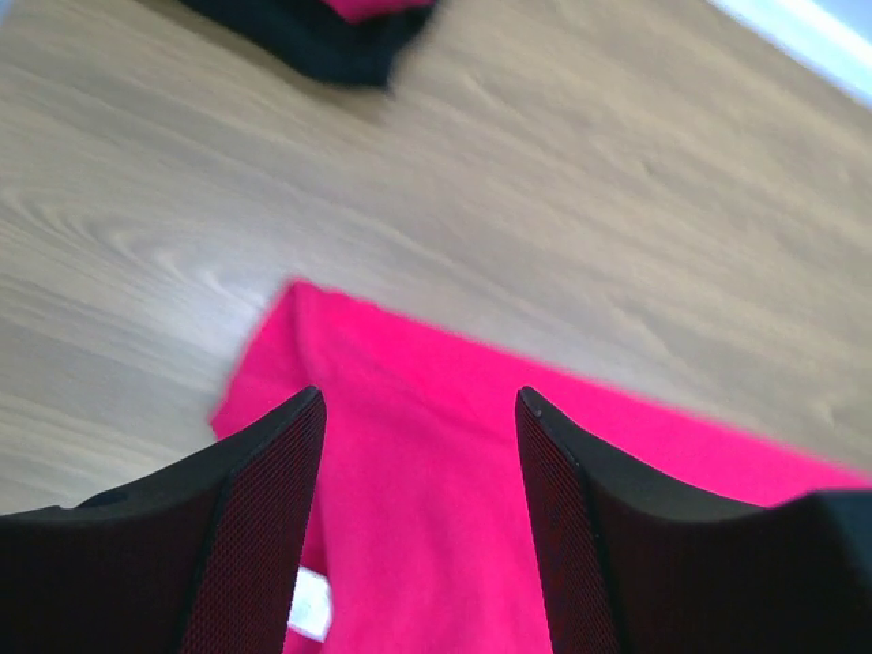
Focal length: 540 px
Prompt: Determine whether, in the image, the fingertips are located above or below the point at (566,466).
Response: Above

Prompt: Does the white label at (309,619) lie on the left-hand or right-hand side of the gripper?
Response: left

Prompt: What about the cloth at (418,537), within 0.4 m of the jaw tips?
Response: Yes

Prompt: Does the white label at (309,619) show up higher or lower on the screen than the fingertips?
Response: Lower

